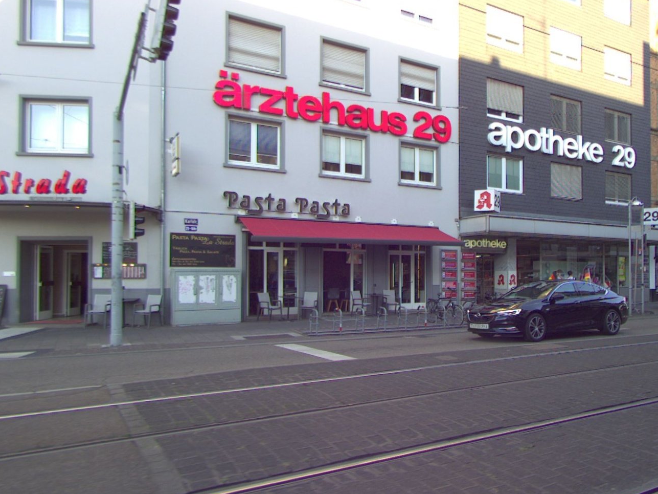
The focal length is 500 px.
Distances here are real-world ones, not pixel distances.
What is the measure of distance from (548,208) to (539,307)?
12316mm

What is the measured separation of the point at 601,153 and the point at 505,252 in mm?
8141

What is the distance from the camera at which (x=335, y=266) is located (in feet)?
76.2

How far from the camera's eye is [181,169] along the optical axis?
15.6 metres

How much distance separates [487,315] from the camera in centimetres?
1183

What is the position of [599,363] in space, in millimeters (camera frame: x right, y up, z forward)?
(4249, -1760, 7603)

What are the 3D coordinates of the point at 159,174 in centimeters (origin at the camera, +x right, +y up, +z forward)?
(-496, 203, 1524)

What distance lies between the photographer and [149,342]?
1156 centimetres

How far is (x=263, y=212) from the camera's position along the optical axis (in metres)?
16.7

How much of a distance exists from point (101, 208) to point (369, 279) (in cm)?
897

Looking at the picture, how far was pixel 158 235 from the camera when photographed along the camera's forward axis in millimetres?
15130

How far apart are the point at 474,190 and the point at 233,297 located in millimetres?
10370

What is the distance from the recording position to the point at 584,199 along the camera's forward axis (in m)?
23.8

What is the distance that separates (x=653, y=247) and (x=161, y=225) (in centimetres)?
2765

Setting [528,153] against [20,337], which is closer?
[20,337]

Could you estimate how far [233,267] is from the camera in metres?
15.7

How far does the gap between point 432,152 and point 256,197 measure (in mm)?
7771

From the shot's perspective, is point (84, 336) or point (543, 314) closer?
point (543, 314)

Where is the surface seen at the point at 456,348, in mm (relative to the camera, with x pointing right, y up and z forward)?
(2337, -1784, 9007)

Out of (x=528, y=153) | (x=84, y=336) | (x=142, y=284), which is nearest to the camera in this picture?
(x=84, y=336)

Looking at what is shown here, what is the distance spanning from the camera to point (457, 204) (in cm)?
2031

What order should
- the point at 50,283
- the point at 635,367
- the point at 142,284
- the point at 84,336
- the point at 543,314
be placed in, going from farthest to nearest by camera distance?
the point at 50,283, the point at 142,284, the point at 84,336, the point at 543,314, the point at 635,367

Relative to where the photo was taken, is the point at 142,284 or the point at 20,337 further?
the point at 142,284
